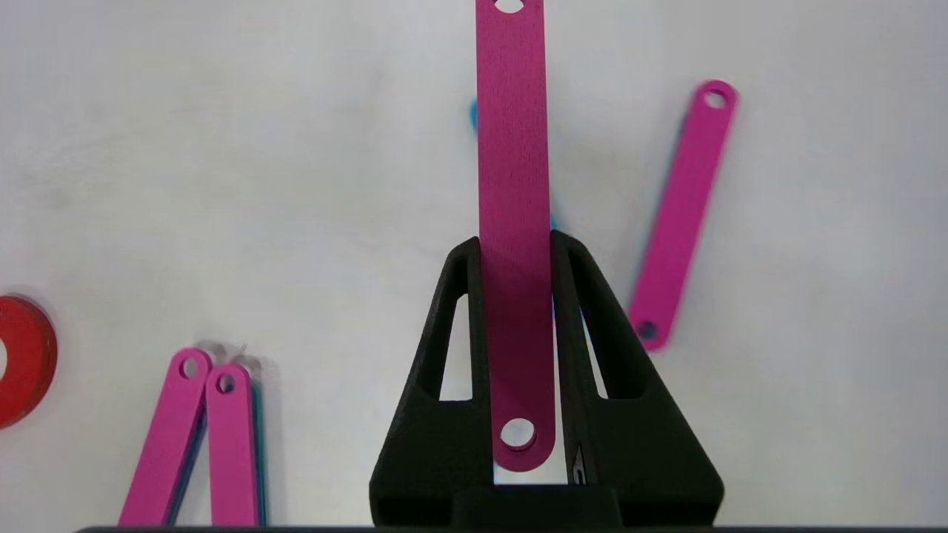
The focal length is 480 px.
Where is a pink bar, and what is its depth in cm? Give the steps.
Location: (676, 230)
Endpoints: (660, 208), (701, 220)
Span in the image = sqrt((701 - 660)**2 + (220 - 208)**2) = 43 px
Actual span ~ 1.9 cm
Depth = focal length * actual span / span in the image = 480 * 1.9 / 43 = 21.2 cm
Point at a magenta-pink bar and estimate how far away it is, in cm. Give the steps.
Location: (179, 411)
Endpoints: (147, 433), (190, 447)
Span in the image = sqrt((190 - 147)**2 + (447 - 433)**2) = 45 px
Actual span ~ 2.1 cm
Depth = focal length * actual span / span in the image = 480 * 2.1 / 45 = 22.4 cm
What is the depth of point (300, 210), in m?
0.24
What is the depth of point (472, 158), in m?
0.24
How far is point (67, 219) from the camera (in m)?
0.25
